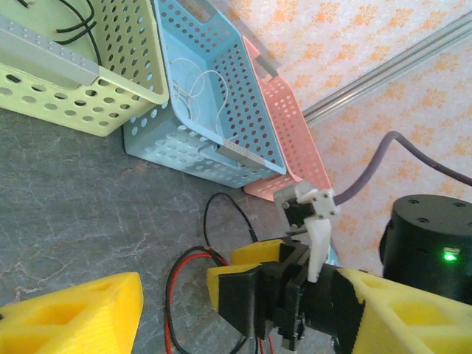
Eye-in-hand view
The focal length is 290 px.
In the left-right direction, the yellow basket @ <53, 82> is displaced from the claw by 0.126m left.
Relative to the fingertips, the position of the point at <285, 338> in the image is lower.
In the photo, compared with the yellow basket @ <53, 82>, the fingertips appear lower.
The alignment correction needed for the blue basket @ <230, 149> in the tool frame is 0.006m left and 0.030m down.
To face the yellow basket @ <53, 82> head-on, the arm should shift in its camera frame up.
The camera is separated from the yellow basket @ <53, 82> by 0.196m.
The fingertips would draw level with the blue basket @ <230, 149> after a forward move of 0.206m.
